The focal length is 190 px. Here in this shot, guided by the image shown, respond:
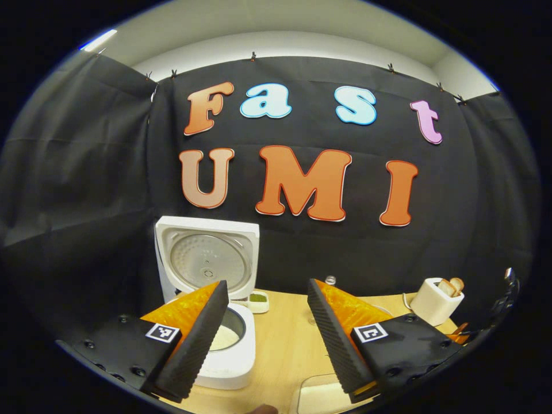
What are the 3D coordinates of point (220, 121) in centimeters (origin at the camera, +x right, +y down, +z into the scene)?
(-25.4, -46.0, 74.8)

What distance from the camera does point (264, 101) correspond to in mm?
688

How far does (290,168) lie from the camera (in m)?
0.679

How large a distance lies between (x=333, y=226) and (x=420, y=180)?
42.7 cm

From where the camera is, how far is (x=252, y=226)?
38.1cm

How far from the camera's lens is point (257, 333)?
1.474 feet

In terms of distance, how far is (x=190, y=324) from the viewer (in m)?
0.076

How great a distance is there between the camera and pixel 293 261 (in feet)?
2.419

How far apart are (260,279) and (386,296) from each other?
1.983ft

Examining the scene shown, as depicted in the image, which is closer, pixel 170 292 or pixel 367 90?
pixel 367 90

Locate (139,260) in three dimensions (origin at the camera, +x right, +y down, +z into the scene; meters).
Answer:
(-0.754, 0.334, 0.774)

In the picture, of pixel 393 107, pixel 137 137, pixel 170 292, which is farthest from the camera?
pixel 170 292

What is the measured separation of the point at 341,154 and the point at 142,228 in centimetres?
104.7

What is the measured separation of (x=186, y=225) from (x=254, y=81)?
0.807 metres

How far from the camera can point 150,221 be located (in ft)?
2.878

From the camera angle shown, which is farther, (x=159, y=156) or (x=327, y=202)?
(x=159, y=156)

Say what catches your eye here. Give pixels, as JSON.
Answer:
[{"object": "white rice cooker", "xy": [219, 351]}]

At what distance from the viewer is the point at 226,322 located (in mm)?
415
